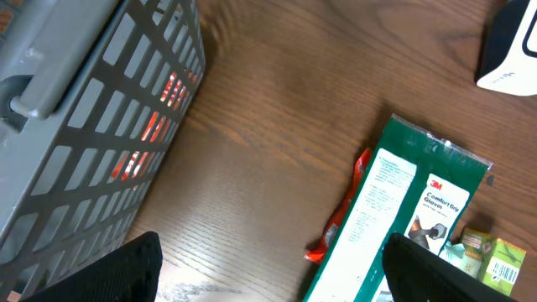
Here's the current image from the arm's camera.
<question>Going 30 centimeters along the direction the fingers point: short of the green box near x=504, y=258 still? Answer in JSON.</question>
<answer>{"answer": false}</answer>
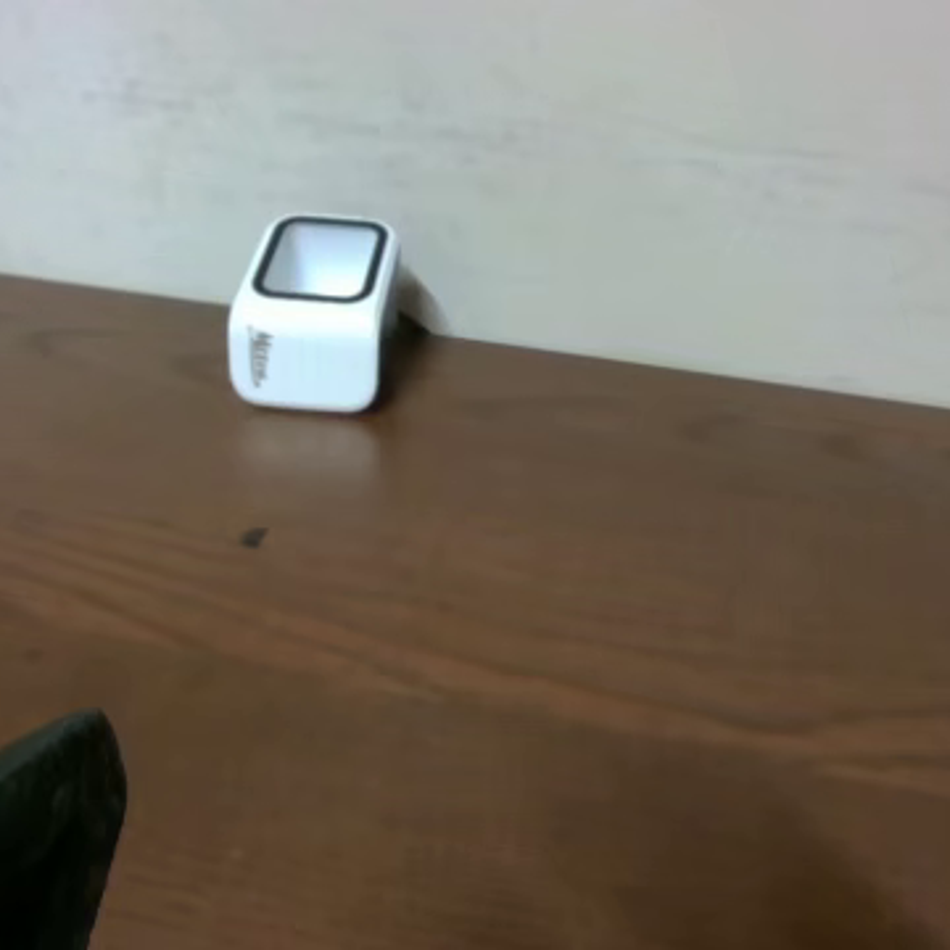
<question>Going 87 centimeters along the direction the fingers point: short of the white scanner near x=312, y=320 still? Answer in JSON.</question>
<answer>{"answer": false}</answer>
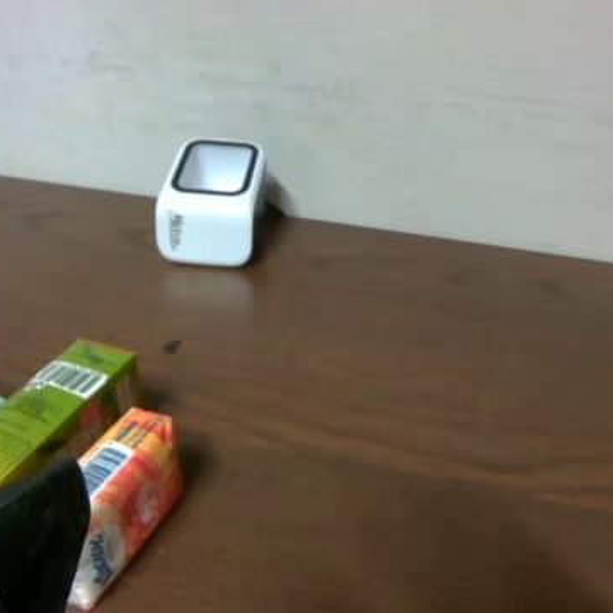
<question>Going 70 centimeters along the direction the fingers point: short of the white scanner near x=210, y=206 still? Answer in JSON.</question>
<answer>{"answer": false}</answer>
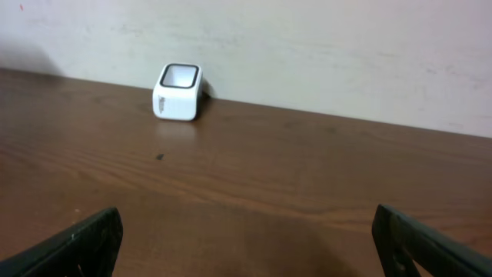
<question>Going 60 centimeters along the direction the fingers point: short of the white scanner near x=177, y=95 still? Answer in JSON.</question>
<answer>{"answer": false}</answer>
